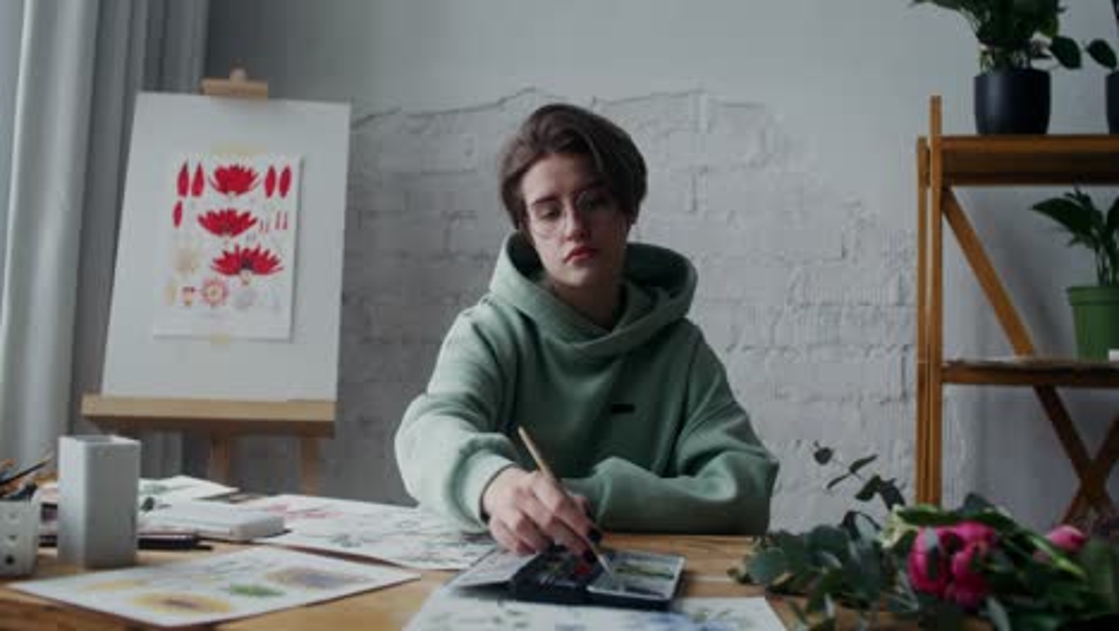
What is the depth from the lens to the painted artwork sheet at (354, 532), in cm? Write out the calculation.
Edges: (246, 505), (491, 540)
Actual size parallel to the image plane ~ 21.8 cm
Size in pixels = sqrt((491 - 246)**2 + (540 - 505)**2) = 247 px
Focal length ~ 1060 px
Depth = focal length * actual size / size in pixels = 1060 * 21.8 / 247 = 93.6 cm
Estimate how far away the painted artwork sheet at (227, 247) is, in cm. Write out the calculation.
Edges: (226, 155), (226, 337)
Actual size parallel to the image plane ~ 33.1 cm
Size in pixels = 337 - 155 = 182 px
Depth = focal length * actual size / size in pixels = 1060 * 33.1 / 182 = 192.8 cm
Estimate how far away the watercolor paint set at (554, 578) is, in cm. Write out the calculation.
Edges: (466, 569), (680, 582)
Actual size parallel to the image plane ~ 14.3 cm
Size in pixels = sqrt((680 - 466)**2 + (582 - 569)**2) = 214 px
Depth = focal length * actual size / size in pixels = 1060 * 14.3 / 214 = 70.8 cm
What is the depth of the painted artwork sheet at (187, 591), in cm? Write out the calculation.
Edges: (11, 586), (415, 576)
Actual size parallel to the image plane ~ 26.7 cm
Size in pixels = sqrt((415 - 11)**2 + (586 - 576)**2) = 404 px
Depth = focal length * actual size / size in pixels = 1060 * 26.7 / 404 = 70.1 cm
